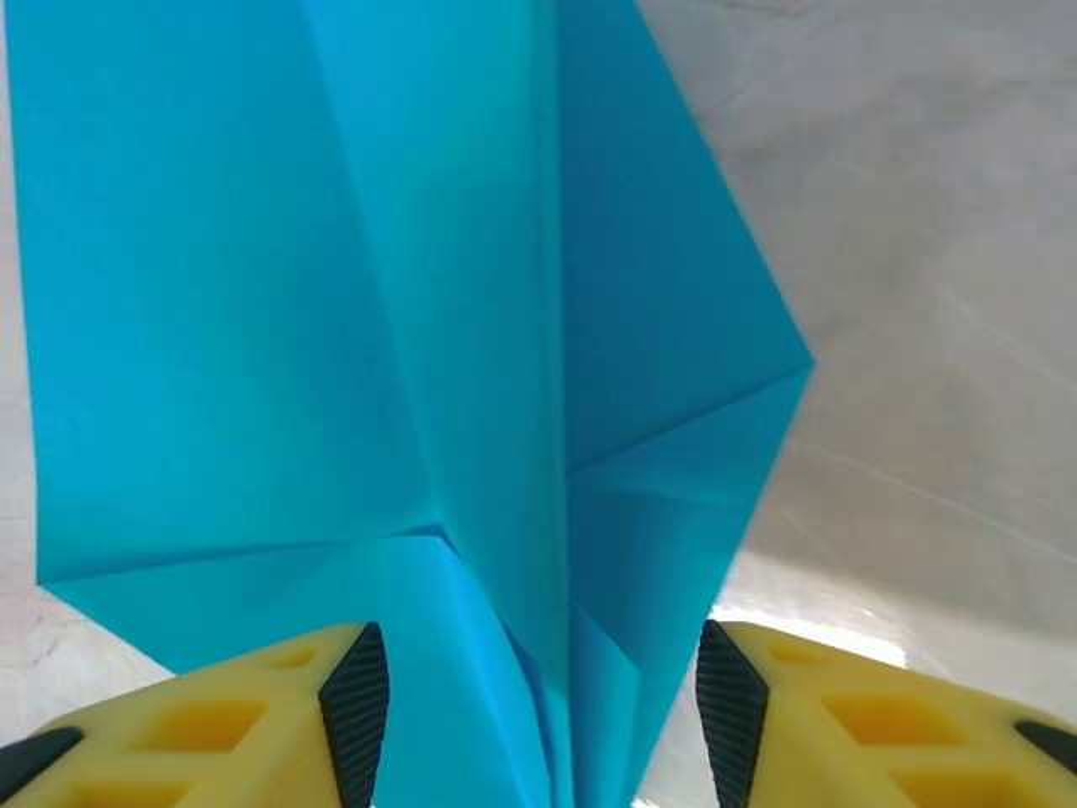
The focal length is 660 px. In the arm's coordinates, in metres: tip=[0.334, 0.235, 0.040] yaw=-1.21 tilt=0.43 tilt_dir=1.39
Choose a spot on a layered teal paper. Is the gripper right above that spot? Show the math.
Layered teal paper: at (413, 335)
Where the gripper would land: (596, 569)
Offset right in the image ≈ -0.035 m
Offset up in the image ≈ 0.041 m
Image right, in the arm's axes = (cos(yaw), sin(yaw)) = (cos(-1.21), sin(-1.21)) = (0.353, -0.936)
Image up, in the arm's axes = (-sin(yaw), cos(yaw)) = (0.936, 0.353)
Move = offset right × image right + offset up × image up = -0.035 × (0.353, -0.936) + 0.041 × (0.936, 0.353) = (0.026, 0.047) m
Target = tip + move = (0.334, 0.235) + (0.026, 0.047) = (0.360, 0.282) m
Length of the move = √(0.026² + 0.047²) = 0.054 m
Lined up (within 0.02 m)? 0.054 ≥ 0.02, so no
